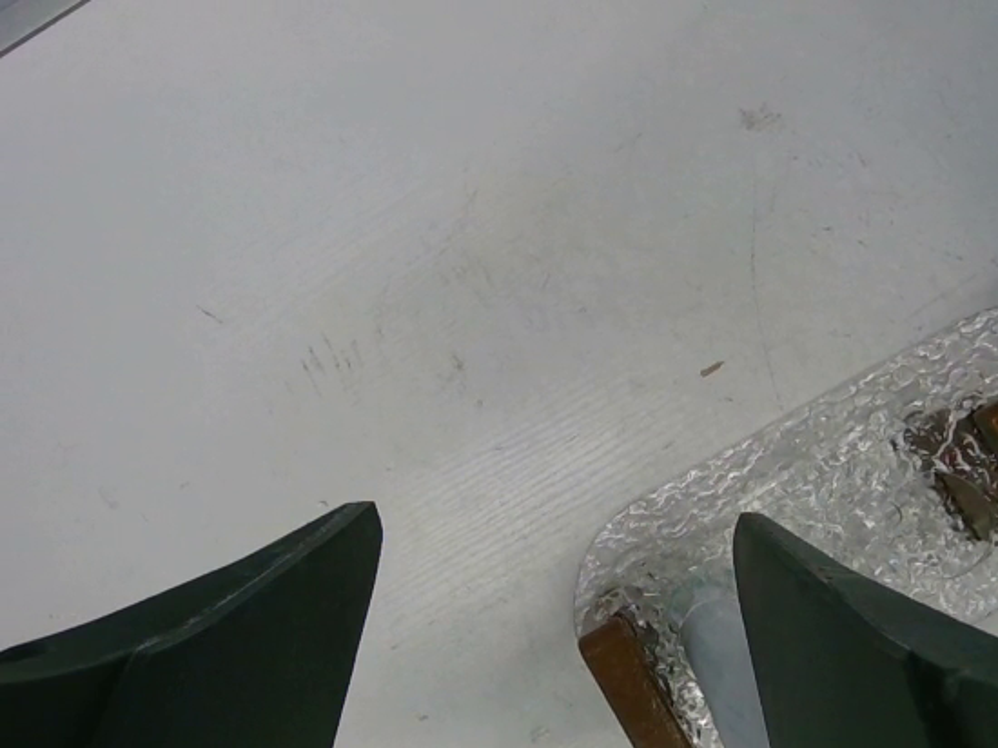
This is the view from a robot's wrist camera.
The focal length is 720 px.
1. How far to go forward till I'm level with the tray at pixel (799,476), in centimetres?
~12.4cm
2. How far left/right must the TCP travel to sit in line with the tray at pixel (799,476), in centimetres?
right by 10.9cm
